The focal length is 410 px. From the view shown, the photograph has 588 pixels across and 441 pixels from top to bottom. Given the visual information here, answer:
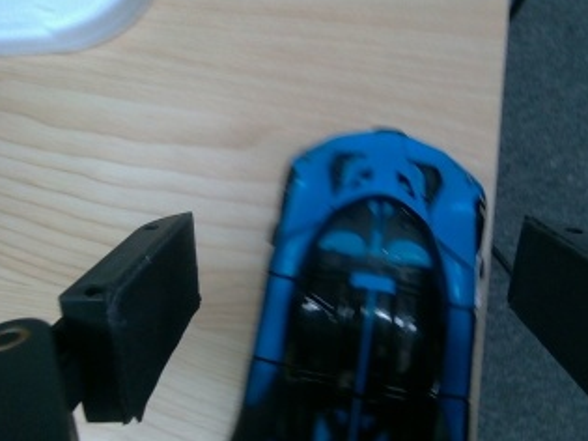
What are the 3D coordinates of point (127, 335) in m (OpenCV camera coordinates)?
(-0.028, 0.020, 0.070)

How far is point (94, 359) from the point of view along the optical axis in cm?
6.8

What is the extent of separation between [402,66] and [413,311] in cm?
11.2

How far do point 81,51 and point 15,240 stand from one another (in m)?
0.094

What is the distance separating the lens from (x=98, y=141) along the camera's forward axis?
0.576ft

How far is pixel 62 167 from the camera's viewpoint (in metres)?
0.173

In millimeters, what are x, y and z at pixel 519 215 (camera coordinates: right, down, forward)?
(435, -9, 758)

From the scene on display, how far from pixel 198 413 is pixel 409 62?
0.529 ft

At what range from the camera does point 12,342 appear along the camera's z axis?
64 mm

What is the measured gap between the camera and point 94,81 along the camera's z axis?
187 millimetres

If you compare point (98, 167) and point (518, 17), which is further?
point (518, 17)

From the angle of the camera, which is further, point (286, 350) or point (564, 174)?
point (564, 174)

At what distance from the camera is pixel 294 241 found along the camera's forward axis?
0.126 metres

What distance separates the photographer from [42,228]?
163 millimetres

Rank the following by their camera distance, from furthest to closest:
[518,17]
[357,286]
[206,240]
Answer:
[518,17] > [206,240] > [357,286]

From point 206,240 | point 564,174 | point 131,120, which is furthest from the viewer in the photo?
point 564,174

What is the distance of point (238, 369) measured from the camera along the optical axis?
13.8 centimetres

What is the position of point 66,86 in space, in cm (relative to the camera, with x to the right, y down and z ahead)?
(-10.3, -6.1, 18.8)

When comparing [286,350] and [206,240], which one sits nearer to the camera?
[286,350]

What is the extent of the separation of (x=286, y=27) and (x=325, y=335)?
0.144m

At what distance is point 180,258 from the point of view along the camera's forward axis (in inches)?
3.60

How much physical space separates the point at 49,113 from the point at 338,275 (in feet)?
0.496

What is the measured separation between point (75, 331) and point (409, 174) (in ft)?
0.333
